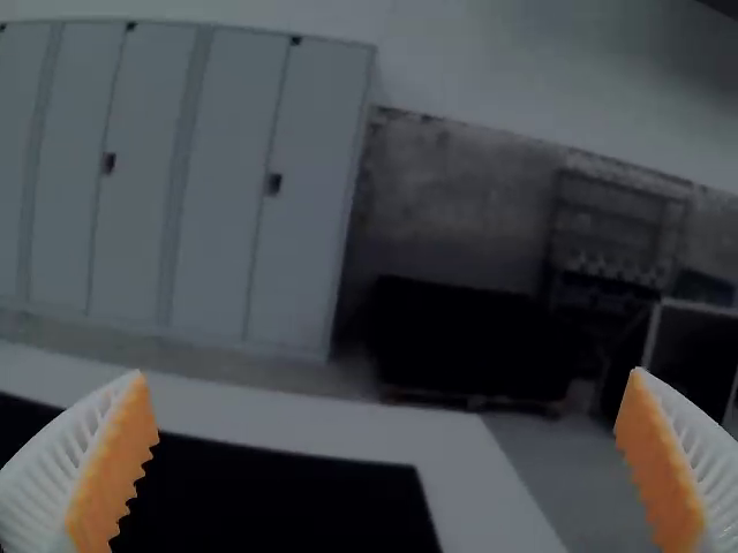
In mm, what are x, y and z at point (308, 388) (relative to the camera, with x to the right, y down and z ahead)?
(-358, 520, 3273)

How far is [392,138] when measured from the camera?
3949 mm

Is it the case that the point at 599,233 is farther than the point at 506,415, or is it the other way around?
the point at 599,233

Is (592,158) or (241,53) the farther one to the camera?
(592,158)

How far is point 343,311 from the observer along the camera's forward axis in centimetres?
416.8

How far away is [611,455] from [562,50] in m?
2.634

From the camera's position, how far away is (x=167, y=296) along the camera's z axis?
3554 mm

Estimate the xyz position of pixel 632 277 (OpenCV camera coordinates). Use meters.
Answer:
(1.786, -0.080, 4.159)

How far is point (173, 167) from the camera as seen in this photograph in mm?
3388

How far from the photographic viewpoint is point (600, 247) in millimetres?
4221

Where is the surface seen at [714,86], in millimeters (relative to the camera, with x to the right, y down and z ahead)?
(2618, -1568, 4045)

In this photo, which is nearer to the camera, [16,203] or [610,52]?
[16,203]

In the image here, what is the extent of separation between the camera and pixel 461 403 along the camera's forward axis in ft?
11.501

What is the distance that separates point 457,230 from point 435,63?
1.109 m

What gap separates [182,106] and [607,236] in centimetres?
292.4

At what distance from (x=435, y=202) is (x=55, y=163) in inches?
96.02

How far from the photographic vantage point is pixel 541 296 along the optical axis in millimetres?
4178

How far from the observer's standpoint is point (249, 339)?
3645 millimetres

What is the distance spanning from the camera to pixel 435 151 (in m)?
3.995

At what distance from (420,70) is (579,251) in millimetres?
1630

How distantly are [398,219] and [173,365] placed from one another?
171.8cm
